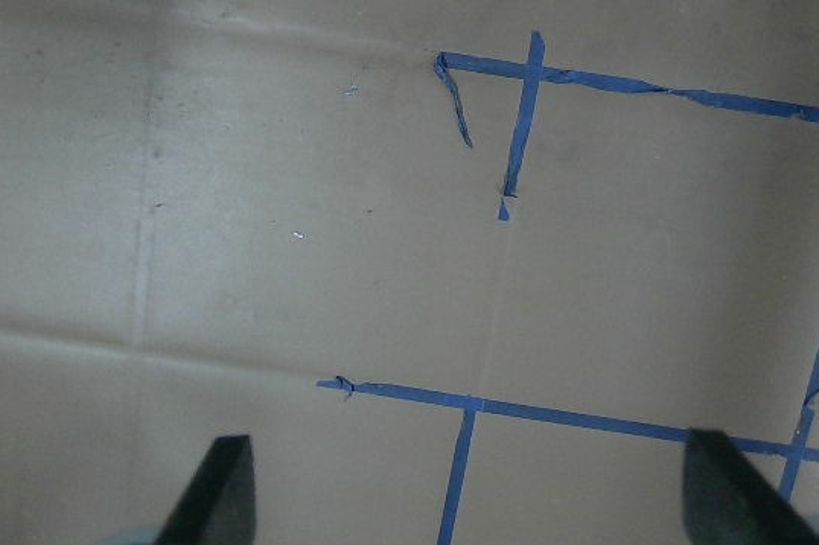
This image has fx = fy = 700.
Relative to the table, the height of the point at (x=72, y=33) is 0.0 centimetres.
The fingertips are 32.7 centimetres off the table.
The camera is 47.2 centimetres above the table.
